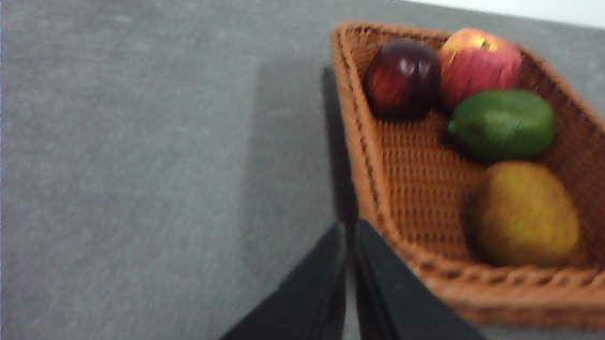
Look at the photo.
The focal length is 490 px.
(1) Which of the yellow-brown fruit at x=525, y=213 and the red apple at x=478, y=65 sits nearer to my fingertips? Answer in a sentence.
Solution: The yellow-brown fruit, it's closer.
(2) Which of the wicker basket at x=370, y=172 and the dark purple fruit at x=402, y=78 sits nearer to my fingertips? Answer in a sentence.
Solution: The wicker basket, it's closer.
(3) sideways offset the green fruit at x=502, y=124 vs gripper
Measure in cm. Reply in plain English.
Solution: 10.7 centimetres right to line up with the green fruit at x=502, y=124.
(4) What distance is the green fruit at x=502, y=124 from the camera at? Measure in cm. Tell me briefly.
Solution: Somewhere near 34.8 centimetres.
